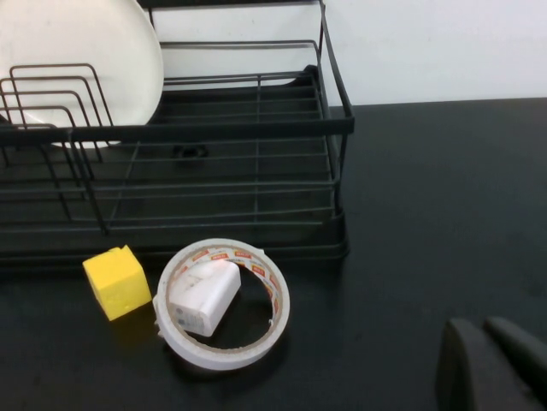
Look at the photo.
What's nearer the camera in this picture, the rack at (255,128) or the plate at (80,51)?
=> rack
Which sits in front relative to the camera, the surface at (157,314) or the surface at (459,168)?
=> surface at (157,314)
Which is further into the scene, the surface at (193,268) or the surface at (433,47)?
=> surface at (433,47)
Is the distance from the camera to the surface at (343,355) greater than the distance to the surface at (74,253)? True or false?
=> False.
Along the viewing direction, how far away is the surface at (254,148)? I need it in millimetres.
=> 560
